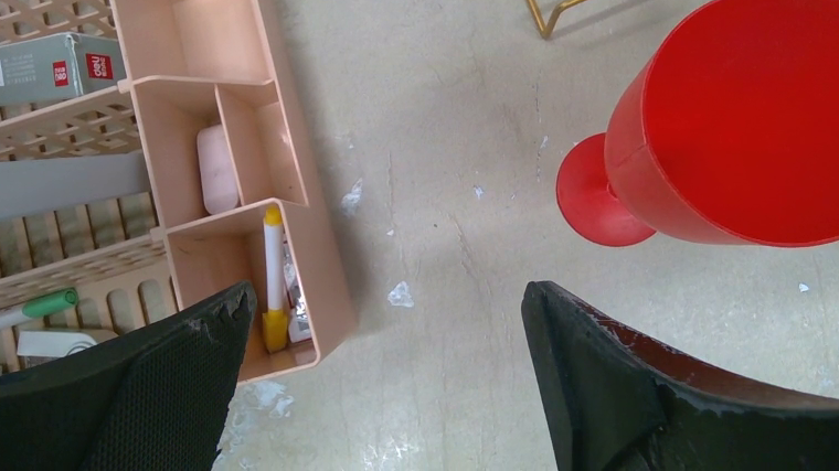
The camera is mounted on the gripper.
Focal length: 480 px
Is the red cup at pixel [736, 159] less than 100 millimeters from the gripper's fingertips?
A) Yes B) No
B) No
